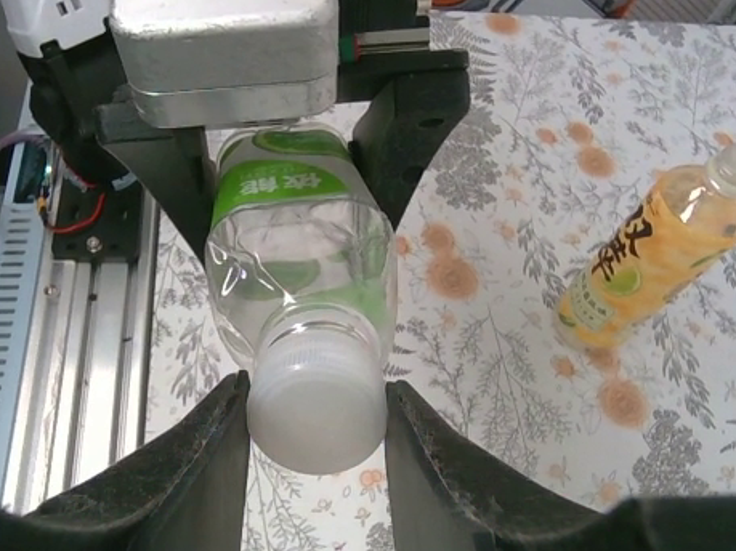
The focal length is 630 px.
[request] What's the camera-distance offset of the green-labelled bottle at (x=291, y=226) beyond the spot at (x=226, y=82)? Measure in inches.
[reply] 2 inches.
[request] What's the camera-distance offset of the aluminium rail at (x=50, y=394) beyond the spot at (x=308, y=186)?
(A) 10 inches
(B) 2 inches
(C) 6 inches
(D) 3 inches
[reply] A
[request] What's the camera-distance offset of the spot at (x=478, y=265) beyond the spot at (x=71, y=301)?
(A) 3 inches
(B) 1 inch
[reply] A
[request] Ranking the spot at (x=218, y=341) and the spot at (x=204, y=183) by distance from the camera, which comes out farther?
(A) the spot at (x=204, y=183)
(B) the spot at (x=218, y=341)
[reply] B
